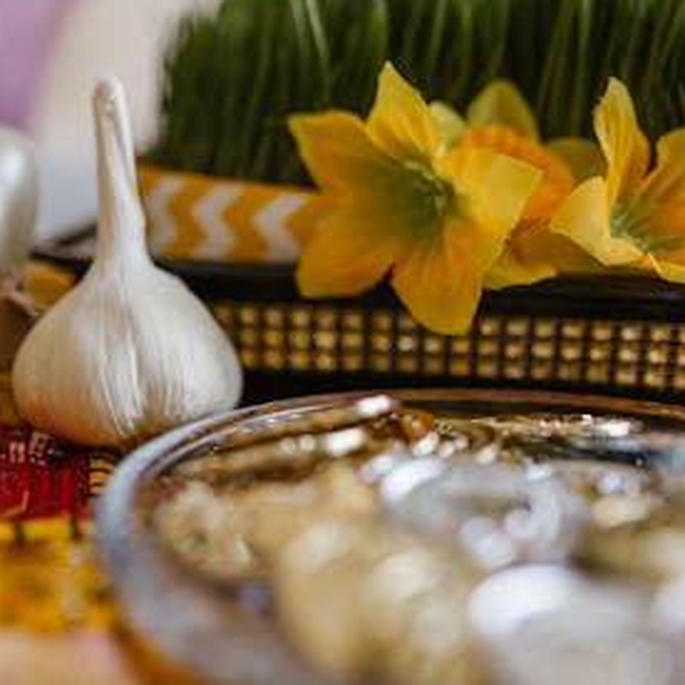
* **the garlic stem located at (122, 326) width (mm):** 45
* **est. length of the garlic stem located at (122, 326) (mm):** 87
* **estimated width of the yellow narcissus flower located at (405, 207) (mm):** 60
